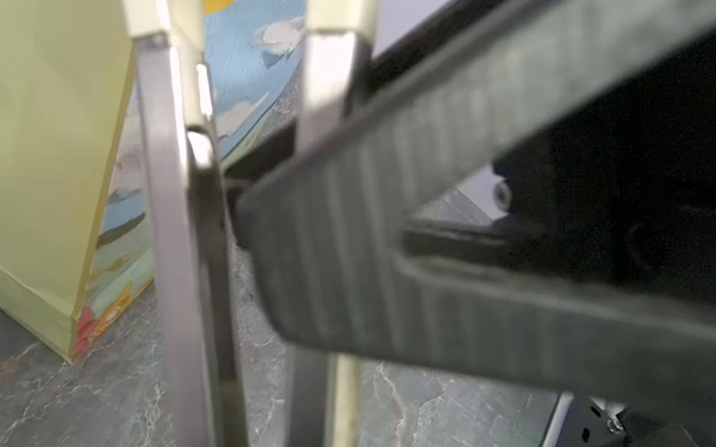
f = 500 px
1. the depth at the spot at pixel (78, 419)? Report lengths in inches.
10.7 in
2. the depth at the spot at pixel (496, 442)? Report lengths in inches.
17.0 in
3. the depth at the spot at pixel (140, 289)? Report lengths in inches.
13.1 in
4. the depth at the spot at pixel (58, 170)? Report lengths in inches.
8.0 in
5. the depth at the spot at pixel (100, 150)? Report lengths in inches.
7.6 in
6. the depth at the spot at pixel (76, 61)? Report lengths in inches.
7.0 in
